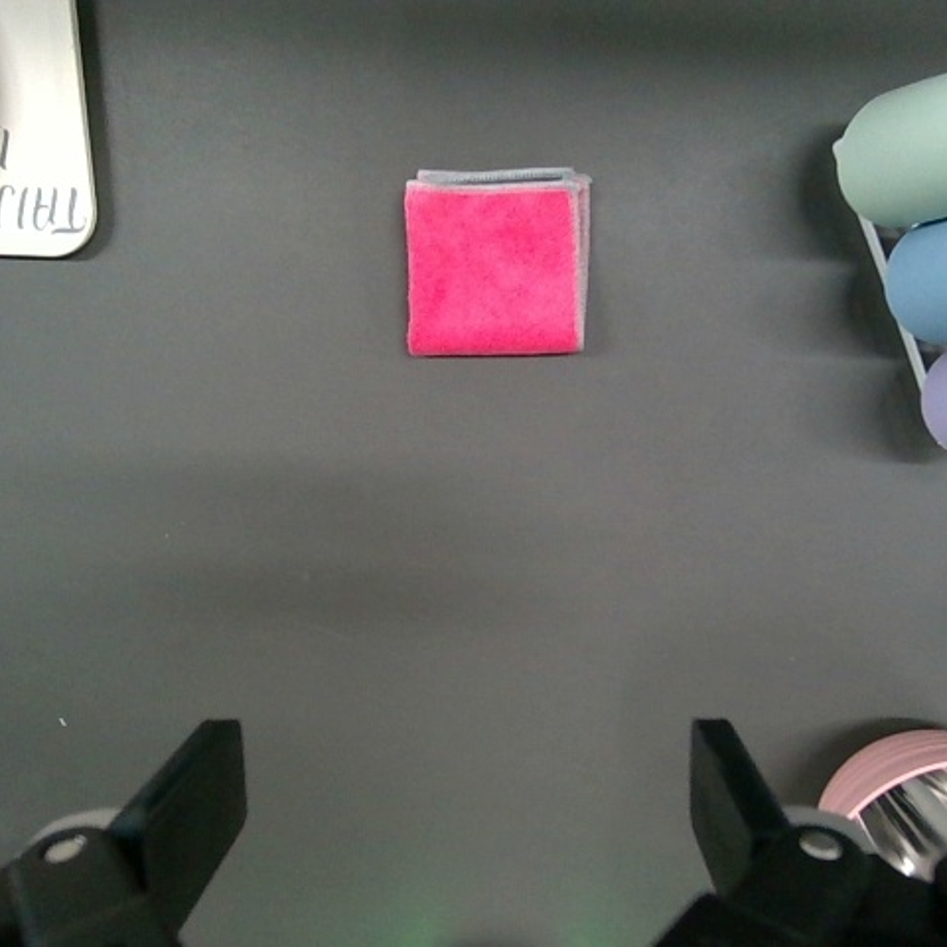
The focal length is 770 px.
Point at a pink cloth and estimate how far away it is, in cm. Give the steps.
Position in the image: (500, 237)
Edge pixels: (497, 172), (497, 354)
Span in pixels = 354 - 172 = 182 px
Real span ≈ 12.1 cm
Depth = focal length × real span / span in pixels = 770 × 12.1 / 182 = 51.2 cm
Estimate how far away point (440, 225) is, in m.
0.51
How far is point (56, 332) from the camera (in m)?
0.56
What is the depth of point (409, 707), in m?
0.62
